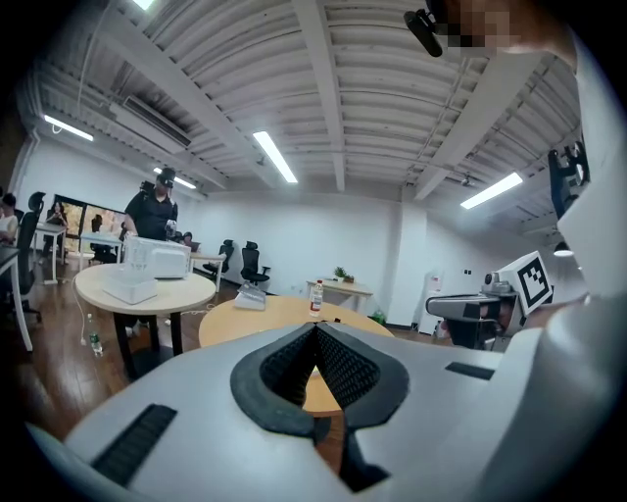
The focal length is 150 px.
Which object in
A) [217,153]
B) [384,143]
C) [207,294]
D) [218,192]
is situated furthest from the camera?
[218,192]

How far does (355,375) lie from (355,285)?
8.715ft

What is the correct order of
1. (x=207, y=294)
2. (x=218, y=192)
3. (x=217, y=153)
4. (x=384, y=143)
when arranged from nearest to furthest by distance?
(x=207, y=294) → (x=384, y=143) → (x=217, y=153) → (x=218, y=192)

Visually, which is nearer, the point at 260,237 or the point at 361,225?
the point at 361,225

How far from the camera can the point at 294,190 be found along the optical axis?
338.0 centimetres

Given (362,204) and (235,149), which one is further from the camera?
(362,204)

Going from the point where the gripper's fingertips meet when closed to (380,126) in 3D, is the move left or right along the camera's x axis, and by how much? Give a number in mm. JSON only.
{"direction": "right", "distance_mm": 886}

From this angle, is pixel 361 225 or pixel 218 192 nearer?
pixel 361 225

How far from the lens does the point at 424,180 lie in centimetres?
216.0

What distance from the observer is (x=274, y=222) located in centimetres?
347.9

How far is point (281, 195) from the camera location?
11.471ft

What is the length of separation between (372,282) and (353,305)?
0.631 meters

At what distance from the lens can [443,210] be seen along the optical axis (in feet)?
8.659

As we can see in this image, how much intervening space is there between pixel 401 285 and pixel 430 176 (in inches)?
80.60

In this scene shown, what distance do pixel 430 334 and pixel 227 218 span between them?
223.16 inches

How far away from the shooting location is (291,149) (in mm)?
2422

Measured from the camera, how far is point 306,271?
10.667ft

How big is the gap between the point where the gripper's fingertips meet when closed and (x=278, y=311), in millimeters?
849

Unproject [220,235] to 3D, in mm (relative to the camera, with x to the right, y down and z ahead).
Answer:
(-2671, -460, 3783)

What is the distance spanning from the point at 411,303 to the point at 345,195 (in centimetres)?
267.8

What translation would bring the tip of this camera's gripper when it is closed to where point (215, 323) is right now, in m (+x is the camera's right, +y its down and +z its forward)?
(-0.452, 0.263, 0.438)

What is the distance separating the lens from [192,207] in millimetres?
4151

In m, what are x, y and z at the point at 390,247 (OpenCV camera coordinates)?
(1.603, -0.094, 2.952)

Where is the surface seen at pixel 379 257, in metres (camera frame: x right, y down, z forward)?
(1.365, 0.115, 2.980)

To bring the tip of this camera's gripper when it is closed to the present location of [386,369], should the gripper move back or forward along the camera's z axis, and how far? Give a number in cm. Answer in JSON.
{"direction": "back", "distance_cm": 5.9}

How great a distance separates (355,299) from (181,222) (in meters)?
6.046

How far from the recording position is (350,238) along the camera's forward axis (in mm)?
3117
